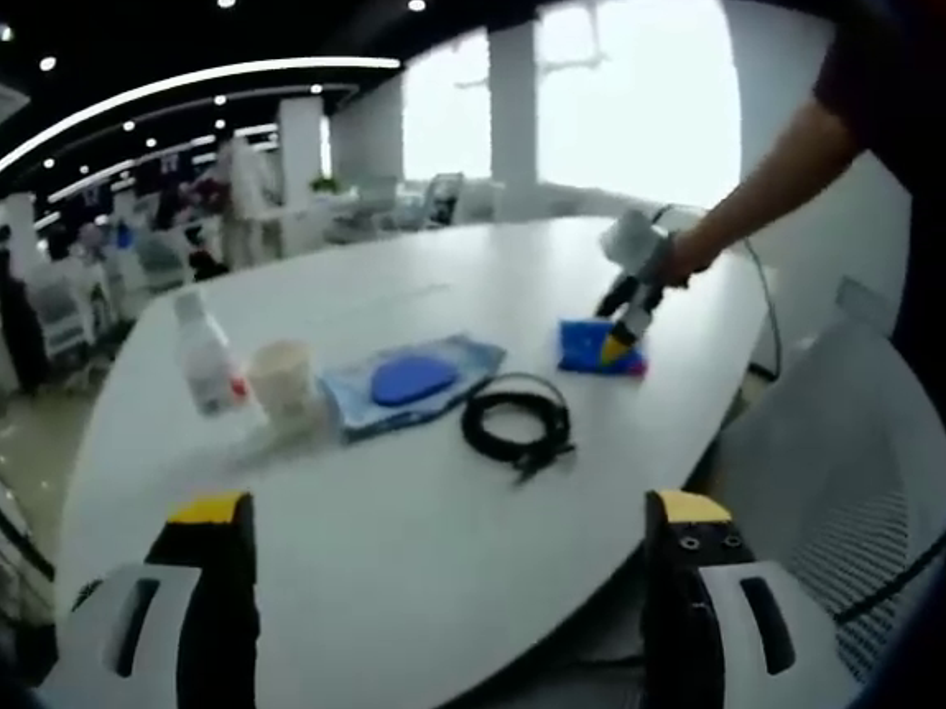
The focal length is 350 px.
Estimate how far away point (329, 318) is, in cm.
60.8
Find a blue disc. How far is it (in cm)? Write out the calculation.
Position in the image: (410, 377)
Edges: (371, 388), (454, 367)
Size in pixels = √((454 − 371)² + (388 − 367)²) = 86 px
Real size ≈ 10.4 cm
Depth = focal length × real size / size in pixels = 350 × 10.4 / 86 = 42.3 cm
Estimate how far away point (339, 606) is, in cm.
18.3
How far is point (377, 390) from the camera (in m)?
0.387
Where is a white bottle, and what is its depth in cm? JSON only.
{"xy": [217, 382], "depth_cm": 25.8}
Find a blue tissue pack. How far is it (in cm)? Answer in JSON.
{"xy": [476, 361], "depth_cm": 44.0}
